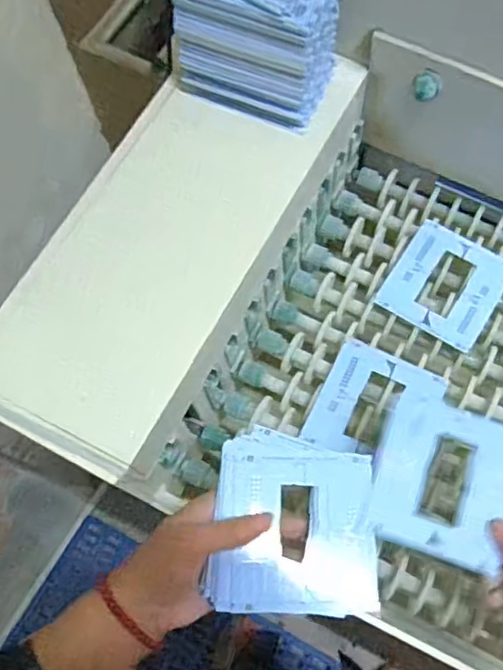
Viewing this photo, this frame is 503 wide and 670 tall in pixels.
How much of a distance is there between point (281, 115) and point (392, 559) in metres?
0.384

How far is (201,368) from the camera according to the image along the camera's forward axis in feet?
1.517

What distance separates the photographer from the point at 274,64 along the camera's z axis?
0.469 m

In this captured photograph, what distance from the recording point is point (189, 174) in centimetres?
50.6

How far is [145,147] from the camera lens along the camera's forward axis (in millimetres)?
514

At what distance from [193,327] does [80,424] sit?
110 millimetres

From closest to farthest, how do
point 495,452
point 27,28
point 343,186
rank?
1. point 495,452
2. point 343,186
3. point 27,28

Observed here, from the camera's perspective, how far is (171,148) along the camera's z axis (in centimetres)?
51.6

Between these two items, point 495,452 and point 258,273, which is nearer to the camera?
point 495,452

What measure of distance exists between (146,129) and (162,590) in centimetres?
37.2

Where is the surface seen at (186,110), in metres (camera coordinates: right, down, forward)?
(-0.053, -0.187, 0.527)

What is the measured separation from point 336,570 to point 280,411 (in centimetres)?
16.9

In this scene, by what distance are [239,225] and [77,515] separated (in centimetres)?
125.0

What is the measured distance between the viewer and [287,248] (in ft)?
1.765

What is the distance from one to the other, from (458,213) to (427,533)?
34.3 cm

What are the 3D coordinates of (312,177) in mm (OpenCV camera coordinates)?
(54, -134, 519)

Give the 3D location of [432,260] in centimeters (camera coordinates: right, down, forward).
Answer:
(17.6, -7.1, 56.1)

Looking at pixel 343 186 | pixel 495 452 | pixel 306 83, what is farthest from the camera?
pixel 343 186

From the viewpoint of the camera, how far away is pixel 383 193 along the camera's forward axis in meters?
0.616

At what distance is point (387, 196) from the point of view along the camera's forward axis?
2.026 feet

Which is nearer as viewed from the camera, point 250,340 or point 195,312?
point 195,312

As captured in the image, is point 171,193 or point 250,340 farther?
point 250,340

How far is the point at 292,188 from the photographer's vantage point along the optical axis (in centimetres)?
49.4
